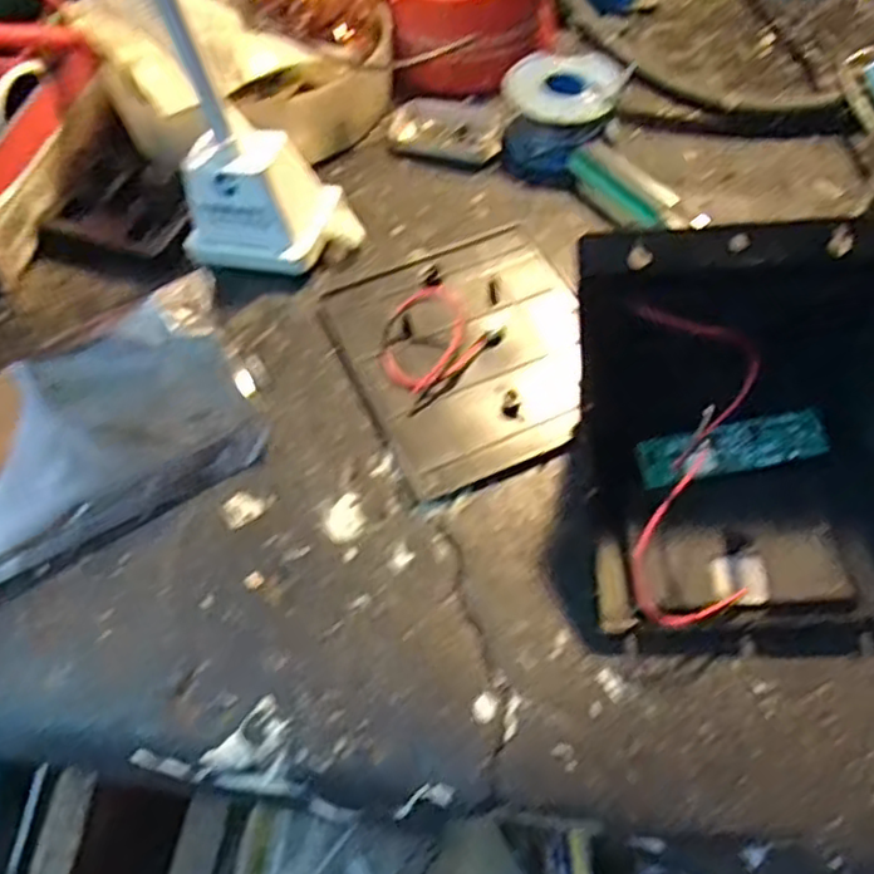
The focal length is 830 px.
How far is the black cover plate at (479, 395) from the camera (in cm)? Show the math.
Edges: (359, 393), (577, 301)
Physical span ≈ 9.1 cm
Span in pixels = sqrt((577 - 359)^2 + (393 - 301)^2) = 237 px
Depth = focal length * physical span / span in pixels = 830 * 9.1 / 237 = 31.9 cm
